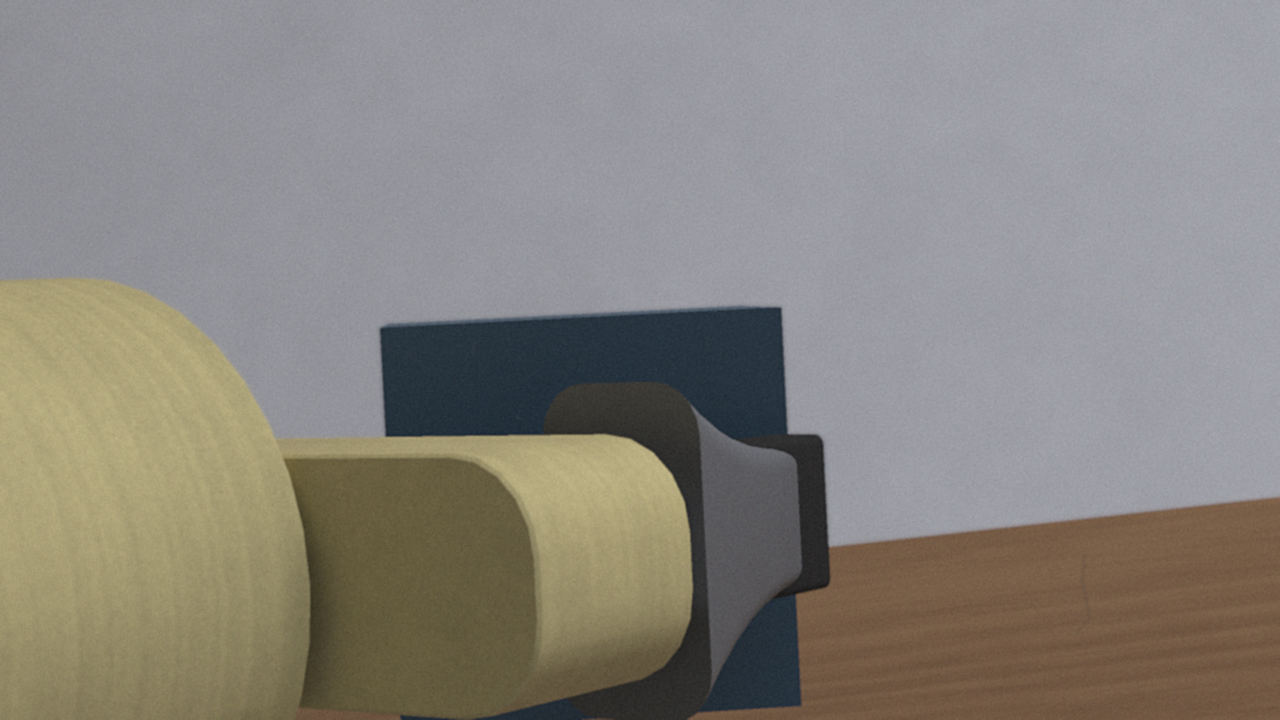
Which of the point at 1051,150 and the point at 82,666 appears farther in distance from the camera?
the point at 1051,150

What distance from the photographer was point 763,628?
0.373 meters

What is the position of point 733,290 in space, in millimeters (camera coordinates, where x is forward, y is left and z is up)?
(1318, -45, 33)

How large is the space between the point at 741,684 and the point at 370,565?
8.8 cm

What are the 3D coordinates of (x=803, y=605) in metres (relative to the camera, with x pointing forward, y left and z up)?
(0.528, -0.031, -0.047)

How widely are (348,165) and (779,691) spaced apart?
998 millimetres

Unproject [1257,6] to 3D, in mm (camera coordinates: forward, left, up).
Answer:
(1389, -312, 179)

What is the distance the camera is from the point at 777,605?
0.373 meters

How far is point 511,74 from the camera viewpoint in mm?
1372

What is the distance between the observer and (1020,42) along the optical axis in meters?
1.380

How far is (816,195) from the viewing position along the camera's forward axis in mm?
1341

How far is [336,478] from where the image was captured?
0.301 metres

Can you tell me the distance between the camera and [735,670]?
37.3 cm

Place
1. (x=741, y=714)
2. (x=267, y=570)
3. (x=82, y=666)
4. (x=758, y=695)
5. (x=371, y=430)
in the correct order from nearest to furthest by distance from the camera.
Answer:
(x=82, y=666)
(x=267, y=570)
(x=758, y=695)
(x=741, y=714)
(x=371, y=430)

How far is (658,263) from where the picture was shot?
52.13 inches

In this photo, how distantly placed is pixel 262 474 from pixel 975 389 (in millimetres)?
1016

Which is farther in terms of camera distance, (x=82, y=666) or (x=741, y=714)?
(x=741, y=714)

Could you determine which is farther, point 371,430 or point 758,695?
point 371,430

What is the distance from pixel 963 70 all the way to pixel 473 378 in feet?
3.381

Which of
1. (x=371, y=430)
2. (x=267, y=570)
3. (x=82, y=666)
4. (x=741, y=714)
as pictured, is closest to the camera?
(x=82, y=666)

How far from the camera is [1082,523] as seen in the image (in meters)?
0.535

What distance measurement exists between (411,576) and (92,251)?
3.483 feet
